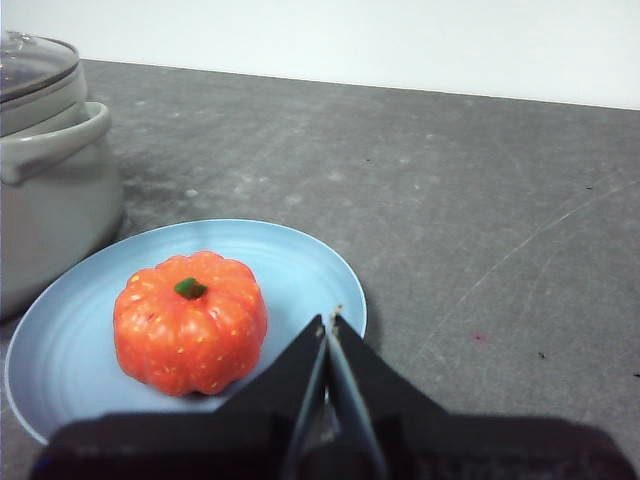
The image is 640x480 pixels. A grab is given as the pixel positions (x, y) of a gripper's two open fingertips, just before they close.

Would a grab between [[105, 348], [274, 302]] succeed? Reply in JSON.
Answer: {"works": true}

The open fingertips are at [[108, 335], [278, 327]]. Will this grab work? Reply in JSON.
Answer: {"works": true}

